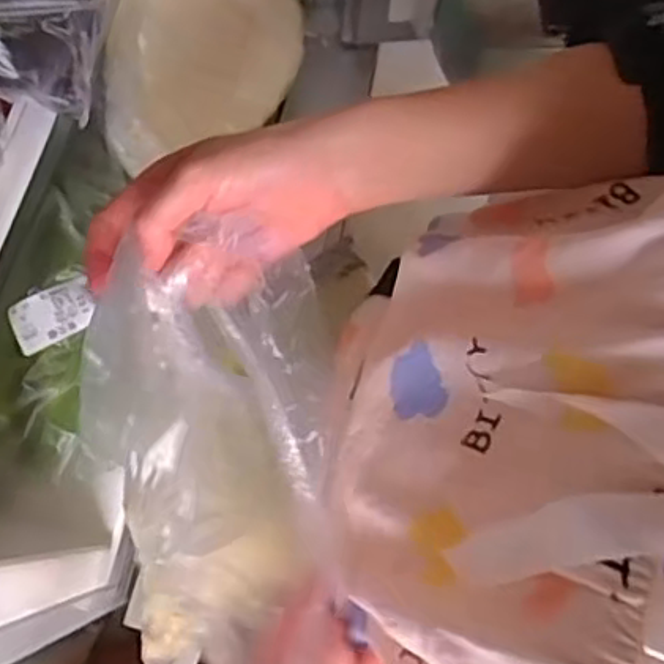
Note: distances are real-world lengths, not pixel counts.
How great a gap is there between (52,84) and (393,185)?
0.21 meters

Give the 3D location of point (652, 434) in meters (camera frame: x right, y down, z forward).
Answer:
(0.098, 0.029, 0.286)

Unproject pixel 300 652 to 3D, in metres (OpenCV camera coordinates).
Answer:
(-0.015, 0.134, 0.410)

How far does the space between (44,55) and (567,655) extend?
1.286 ft

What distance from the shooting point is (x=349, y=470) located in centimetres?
44.3

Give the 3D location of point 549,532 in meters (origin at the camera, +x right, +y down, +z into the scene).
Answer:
(0.069, 0.061, 0.301)

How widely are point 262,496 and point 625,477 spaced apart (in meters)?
0.23

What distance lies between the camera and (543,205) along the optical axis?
47.4cm

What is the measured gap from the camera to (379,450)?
0.43 meters

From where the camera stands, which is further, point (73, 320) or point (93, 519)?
point (93, 519)

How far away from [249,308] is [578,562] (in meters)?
0.21

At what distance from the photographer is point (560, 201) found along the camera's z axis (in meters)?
0.47

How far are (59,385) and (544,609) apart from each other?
317 mm

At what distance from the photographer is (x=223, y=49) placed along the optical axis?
61.3 cm

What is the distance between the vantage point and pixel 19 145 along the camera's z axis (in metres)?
0.50

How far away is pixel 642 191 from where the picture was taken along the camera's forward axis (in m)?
0.46

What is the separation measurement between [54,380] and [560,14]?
357 mm

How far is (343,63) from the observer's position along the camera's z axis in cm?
74.6

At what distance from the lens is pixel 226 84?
0.61 metres
